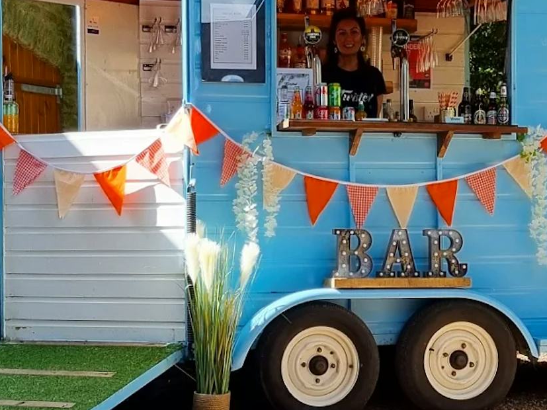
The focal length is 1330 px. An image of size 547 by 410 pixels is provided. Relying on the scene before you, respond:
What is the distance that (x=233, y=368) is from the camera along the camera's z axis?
23.6 ft

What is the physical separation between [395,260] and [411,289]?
210 millimetres

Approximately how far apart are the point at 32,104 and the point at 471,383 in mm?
5819

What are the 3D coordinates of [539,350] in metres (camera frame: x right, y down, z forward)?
(1.55, 0.85, 7.81)

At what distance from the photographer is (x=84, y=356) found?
7294mm

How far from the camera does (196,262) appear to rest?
718 centimetres

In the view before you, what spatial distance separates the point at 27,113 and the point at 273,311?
5421mm

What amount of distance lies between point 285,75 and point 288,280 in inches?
48.3

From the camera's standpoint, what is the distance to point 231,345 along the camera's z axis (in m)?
7.03

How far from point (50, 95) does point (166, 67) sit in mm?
3365

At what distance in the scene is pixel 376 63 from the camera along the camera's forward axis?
8816 mm

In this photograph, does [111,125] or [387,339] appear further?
[111,125]

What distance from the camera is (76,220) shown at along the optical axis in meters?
7.74

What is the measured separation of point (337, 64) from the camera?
847 centimetres

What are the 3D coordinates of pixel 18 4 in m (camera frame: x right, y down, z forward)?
(-2.25, -1.77, 11.70)

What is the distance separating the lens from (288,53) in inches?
330

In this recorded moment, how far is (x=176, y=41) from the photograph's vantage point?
9.30 metres

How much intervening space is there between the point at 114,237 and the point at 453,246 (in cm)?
195

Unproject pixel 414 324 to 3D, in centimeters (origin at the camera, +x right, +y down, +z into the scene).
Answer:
(80, 67, 758)

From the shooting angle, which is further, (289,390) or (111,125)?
(111,125)
